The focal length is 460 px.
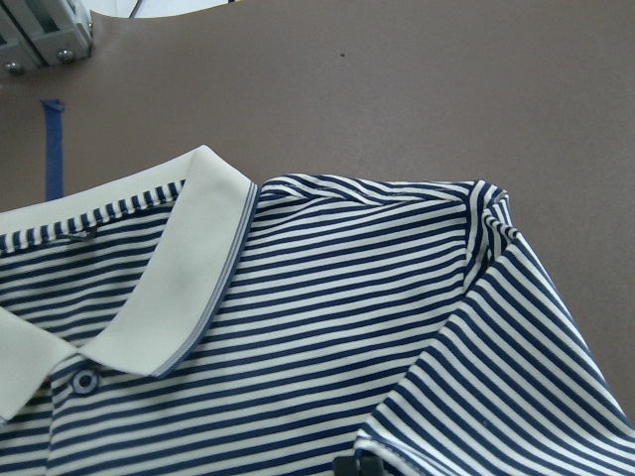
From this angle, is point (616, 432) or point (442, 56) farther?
point (442, 56)

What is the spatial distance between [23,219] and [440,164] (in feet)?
0.739

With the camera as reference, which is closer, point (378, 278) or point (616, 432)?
point (616, 432)

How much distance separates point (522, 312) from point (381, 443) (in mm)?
80

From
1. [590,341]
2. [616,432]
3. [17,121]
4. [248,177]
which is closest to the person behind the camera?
[616,432]

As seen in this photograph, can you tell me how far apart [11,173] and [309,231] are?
0.182 metres

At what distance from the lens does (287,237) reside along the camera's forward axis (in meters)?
0.233

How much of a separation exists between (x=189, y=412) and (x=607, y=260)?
20.8 centimetres

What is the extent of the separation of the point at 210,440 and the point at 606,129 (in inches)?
10.36

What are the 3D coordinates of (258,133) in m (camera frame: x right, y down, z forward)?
(-0.036, -0.061, 0.272)

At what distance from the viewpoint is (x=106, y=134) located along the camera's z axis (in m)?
0.278

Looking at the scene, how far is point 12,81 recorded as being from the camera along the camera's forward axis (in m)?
0.298

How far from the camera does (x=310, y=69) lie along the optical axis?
0.962 ft

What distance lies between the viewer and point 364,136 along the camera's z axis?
0.873ft

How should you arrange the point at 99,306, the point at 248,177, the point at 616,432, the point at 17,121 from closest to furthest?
the point at 616,432 → the point at 99,306 → the point at 248,177 → the point at 17,121

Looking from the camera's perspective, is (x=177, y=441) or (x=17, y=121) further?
(x=17, y=121)

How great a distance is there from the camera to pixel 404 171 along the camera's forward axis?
0.833ft

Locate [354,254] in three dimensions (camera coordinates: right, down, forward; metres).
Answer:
(0.018, 0.009, 0.228)

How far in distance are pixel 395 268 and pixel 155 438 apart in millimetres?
131

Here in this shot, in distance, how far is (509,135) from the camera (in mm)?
261

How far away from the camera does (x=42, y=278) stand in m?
0.230

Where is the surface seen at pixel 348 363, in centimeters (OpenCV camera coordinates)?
(1.3, 5.7, 20.4)

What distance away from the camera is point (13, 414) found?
7.65 inches
